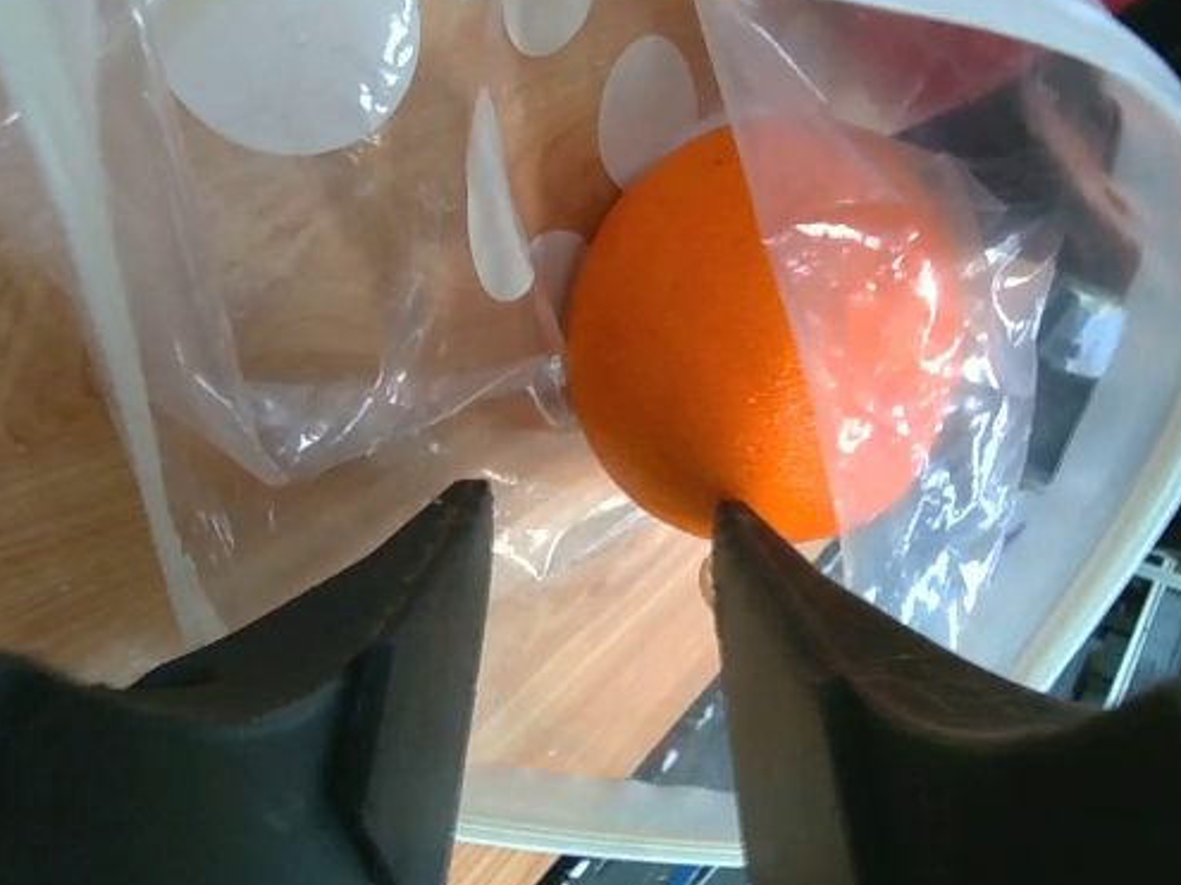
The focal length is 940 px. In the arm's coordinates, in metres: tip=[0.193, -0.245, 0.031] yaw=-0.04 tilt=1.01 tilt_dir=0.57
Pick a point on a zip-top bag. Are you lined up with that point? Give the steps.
Zip-top bag: at (277, 316)
Spot straight below the gripper: (479, 464)
Error right in the image ≈ -0.037 m
Error up in the image ≈ 0.036 m
Image right, in the arm's axes = (cos(yaw), sin(yaw)) = (cos(-0.04), sin(-0.04)) = (0.999, -0.040)
Image up, in the arm's axes = (-sin(yaw), cos(yaw)) = (0.040, 0.999)
Move = error right * image right + error up * image up = -0.037 * (0.999, -0.040) + 0.036 * (0.040, 0.999) = (-0.036, 0.037) m
Goal = tip + move = (0.193, -0.245) + (-0.036, 0.037) = (0.157, -0.208) m
Length of the move = sqrt((-0.036)^2 + 0.037^2) = 0.052 m
Lined up (within 0.02 m)? 0.052 >= 0.02, so no
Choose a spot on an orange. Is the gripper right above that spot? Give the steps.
Orange: at (743, 375)
Spot straight below the gripper: (479, 464)
Error right in the image ≈ 0.017 m
Error up in the image ≈ 0.022 m
Image right, in the arm's axes = (cos(yaw), sin(yaw)) = (cos(-0.04), sin(-0.04)) = (0.999, -0.040)
Image up, in the arm's axes = (-sin(yaw), cos(yaw)) = (0.040, 0.999)
Move = error right * image right + error up * image up = 0.017 * (0.999, -0.040) + 0.022 * (0.040, 0.999) = (0.018, 0.021) m
Goal = tip + move = (0.193, -0.245) + (0.018, 0.021) = (0.211, -0.224) m
Length of the move = sqrt(0.018^2 + 0.021^2) = 0.028 m
Lined up (within 0.02 m)? 0.028 >= 0.02, so no
